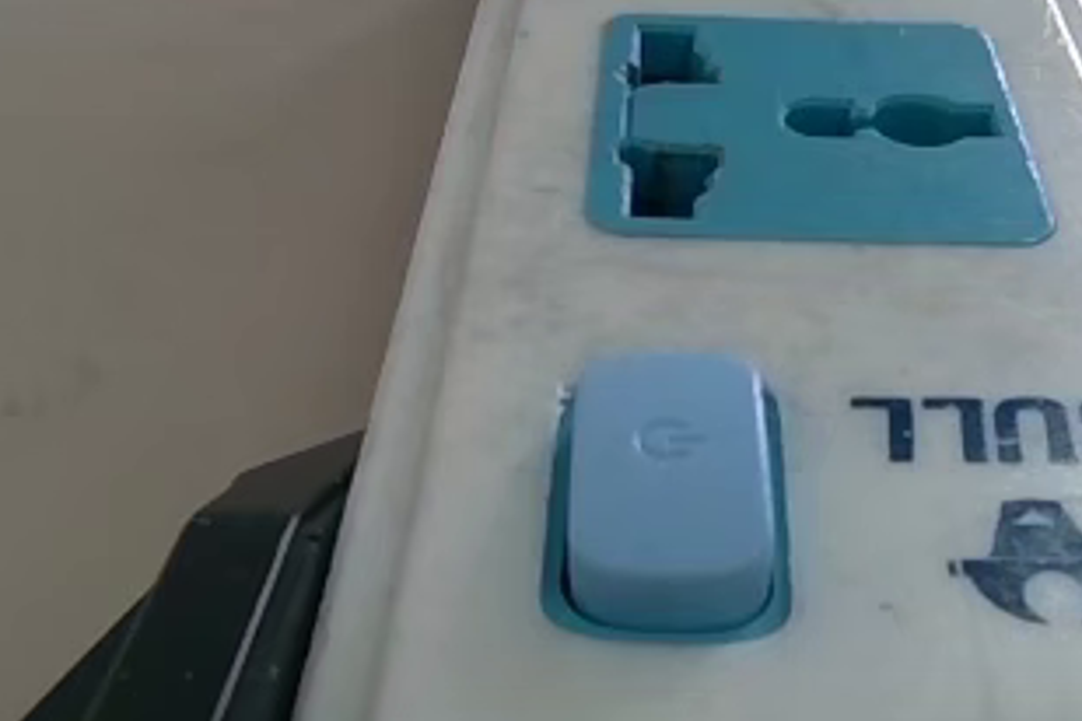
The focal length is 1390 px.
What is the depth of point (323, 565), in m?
0.078
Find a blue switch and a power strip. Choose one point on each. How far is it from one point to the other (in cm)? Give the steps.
Blue switch: pixel (674, 519), depth ≈ 7.0 cm
Power strip: pixel (852, 673), depth ≈ 6.7 cm
Gap across the image ≈ 1.1 cm
Depth gap = 7.0 - 6.7 = 0.3 cm
Distance = √(gap across the image² + depth gap²) = √(1.1² + 0.3²) = 1.1 cm
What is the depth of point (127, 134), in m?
0.166
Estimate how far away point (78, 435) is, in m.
0.127
